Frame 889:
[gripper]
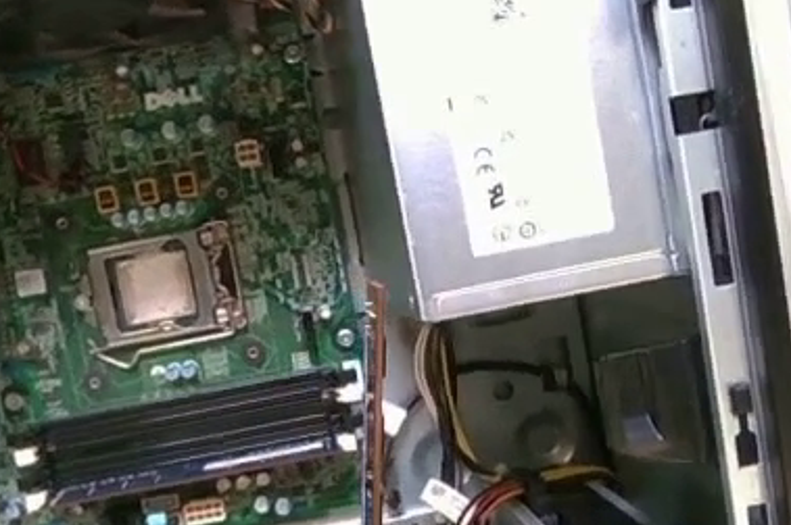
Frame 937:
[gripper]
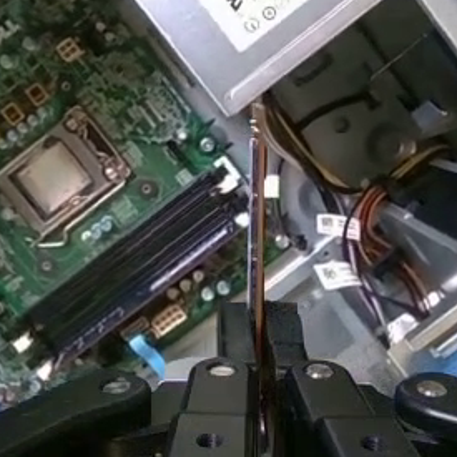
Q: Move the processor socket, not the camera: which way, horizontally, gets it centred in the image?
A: right
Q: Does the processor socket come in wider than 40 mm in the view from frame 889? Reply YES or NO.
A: YES
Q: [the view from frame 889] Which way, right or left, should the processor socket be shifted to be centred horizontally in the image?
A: right
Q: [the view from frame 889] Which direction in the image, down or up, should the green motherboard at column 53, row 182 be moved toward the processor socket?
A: down
